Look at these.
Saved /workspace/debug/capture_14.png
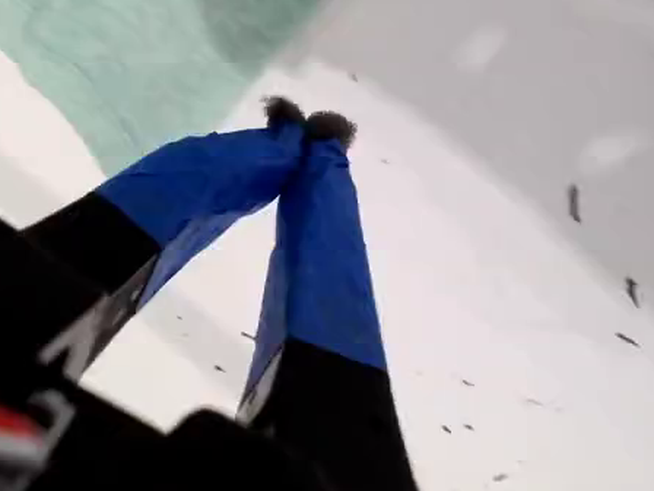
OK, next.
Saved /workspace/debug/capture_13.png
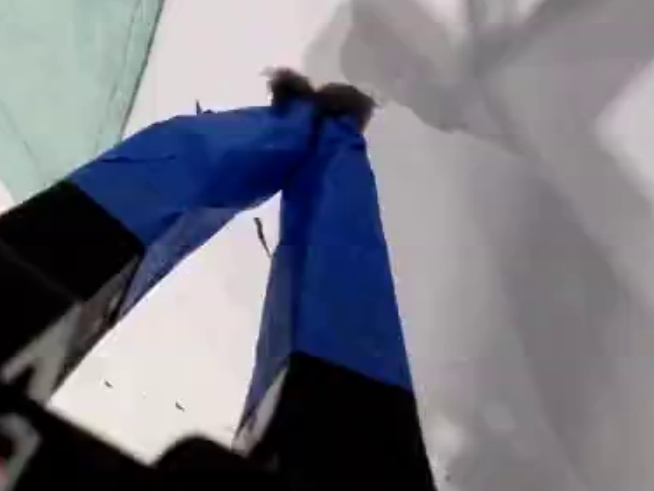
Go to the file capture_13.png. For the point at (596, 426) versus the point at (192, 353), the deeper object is the point at (192, 353).
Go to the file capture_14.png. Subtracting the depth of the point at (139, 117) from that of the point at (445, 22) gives -7 cm.
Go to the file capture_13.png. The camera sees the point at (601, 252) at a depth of 16 cm.
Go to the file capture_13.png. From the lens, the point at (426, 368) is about 20 cm away.
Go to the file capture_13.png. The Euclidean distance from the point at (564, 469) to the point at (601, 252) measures 5 cm.
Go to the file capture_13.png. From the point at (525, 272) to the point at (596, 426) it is 3 cm.
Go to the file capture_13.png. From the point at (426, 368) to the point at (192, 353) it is 9 cm.
